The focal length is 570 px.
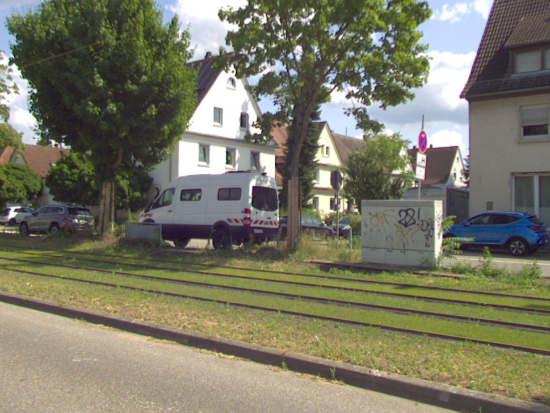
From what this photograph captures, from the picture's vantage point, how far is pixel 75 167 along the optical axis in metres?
38.7

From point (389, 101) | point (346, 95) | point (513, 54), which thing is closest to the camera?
point (346, 95)

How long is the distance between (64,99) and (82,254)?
277 inches

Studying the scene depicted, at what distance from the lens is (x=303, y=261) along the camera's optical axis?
1605cm

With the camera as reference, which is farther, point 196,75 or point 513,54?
point 513,54

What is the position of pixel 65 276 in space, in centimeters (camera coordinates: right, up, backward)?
(-476, -155, -1263)

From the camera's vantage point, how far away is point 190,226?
20102 mm

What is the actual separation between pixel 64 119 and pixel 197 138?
1613 cm

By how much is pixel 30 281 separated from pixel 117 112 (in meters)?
10.3

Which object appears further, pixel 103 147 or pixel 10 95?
pixel 10 95

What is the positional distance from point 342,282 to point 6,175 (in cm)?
4386

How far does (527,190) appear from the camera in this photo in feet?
81.8

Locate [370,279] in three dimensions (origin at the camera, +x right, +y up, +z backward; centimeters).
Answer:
(216, -162, -1317)

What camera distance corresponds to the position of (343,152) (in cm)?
6822

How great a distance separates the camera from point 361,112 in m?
17.7

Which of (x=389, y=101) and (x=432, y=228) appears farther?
(x=389, y=101)

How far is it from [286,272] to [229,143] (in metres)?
27.8

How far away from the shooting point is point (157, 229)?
19851 mm

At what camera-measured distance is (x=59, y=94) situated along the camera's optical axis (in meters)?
21.4

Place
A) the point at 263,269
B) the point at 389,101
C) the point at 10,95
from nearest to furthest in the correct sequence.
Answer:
the point at 263,269 → the point at 389,101 → the point at 10,95

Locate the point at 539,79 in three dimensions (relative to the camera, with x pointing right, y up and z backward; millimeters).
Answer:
(11007, 5165, -24285)

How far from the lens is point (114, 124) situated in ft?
68.4

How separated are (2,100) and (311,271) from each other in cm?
2834
